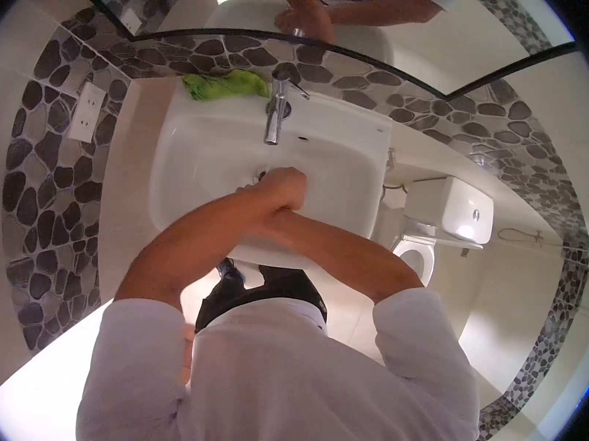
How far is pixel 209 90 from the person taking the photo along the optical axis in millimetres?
384

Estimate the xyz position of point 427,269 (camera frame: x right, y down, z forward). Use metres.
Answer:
(0.741, 0.263, 1.070)

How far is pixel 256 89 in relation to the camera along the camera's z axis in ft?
1.297

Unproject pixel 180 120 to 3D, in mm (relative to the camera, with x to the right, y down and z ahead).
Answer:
(-238, -215, 401)

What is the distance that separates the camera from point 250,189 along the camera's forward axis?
35.2 cm

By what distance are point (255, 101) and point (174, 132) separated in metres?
0.184

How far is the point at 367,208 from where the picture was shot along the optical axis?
1.531 feet

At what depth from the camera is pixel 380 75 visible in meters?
0.291

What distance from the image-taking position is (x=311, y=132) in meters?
0.455

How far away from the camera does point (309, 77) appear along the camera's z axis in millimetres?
356

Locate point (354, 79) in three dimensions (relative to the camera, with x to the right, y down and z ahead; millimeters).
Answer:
(108, -245, 328)

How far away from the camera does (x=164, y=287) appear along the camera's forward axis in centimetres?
23.0

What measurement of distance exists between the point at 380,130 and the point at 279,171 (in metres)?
0.243

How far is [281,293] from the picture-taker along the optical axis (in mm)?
675
